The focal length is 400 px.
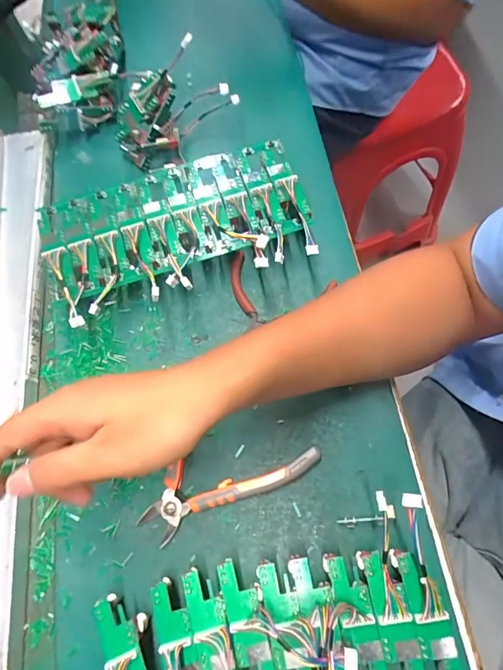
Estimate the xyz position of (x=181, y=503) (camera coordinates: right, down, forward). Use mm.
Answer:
(-57, 139, 333)

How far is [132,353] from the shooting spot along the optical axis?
15.31 inches

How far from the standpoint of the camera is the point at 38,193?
0.43m

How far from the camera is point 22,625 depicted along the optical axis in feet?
1.05

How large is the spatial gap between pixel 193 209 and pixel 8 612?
0.36m

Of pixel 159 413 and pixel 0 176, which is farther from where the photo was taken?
pixel 0 176

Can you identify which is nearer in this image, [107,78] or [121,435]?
[121,435]

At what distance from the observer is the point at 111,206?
1.304 ft

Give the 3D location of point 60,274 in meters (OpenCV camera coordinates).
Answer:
(-0.174, -0.055, 0.367)

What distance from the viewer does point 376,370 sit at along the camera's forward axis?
320 mm

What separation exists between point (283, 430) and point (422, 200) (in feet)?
3.65

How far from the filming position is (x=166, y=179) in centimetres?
40.4

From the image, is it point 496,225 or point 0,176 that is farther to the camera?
point 0,176

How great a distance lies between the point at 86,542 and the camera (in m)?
0.34

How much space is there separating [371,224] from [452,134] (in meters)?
0.43

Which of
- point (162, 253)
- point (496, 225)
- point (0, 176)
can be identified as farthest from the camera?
point (0, 176)

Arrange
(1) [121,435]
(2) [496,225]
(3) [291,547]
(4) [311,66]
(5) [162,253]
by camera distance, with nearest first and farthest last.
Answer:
(1) [121,435] → (2) [496,225] → (3) [291,547] → (5) [162,253] → (4) [311,66]

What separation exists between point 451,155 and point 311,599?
0.95 metres

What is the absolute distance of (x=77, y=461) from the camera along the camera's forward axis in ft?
0.73

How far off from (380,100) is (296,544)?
704 millimetres

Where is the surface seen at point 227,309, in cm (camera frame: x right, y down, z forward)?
(-2.4, -2.5, 39.9)

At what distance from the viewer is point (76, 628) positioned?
0.32 metres

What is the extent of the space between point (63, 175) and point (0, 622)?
1.433ft
